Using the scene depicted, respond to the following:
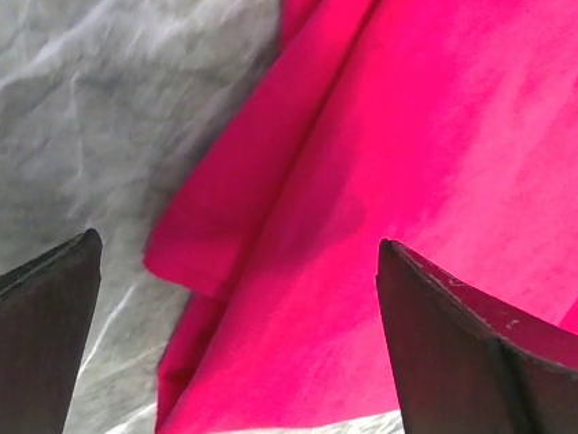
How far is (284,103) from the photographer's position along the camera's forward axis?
0.464ft

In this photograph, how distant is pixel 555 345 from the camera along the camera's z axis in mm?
80

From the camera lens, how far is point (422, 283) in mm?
112

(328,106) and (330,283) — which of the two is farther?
(330,283)

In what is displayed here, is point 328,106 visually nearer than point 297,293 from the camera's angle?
Yes

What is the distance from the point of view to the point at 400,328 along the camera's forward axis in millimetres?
129

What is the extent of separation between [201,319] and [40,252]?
0.060m

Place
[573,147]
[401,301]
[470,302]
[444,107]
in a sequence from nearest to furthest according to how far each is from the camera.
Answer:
[470,302] → [401,301] → [444,107] → [573,147]

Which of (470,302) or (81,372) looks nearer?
(470,302)

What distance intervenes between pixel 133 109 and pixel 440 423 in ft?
0.334

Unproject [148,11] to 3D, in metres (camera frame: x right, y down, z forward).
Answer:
(-0.034, -0.050, 0.126)

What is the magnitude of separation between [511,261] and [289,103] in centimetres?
14.9

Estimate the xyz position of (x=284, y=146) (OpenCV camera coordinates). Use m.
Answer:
(-0.001, -0.019, 0.147)

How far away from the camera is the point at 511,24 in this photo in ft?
0.476

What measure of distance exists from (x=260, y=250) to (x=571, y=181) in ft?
0.503

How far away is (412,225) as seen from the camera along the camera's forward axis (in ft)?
0.574

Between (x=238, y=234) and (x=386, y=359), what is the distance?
0.089 meters

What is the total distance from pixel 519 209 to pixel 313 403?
11.5 centimetres

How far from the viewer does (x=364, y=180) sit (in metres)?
0.153

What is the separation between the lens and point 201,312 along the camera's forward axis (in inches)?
7.22

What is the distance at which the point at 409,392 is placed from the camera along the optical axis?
121 mm

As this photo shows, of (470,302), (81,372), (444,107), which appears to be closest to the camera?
(470,302)

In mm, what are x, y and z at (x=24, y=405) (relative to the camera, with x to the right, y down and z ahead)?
(-51, 36, 103)
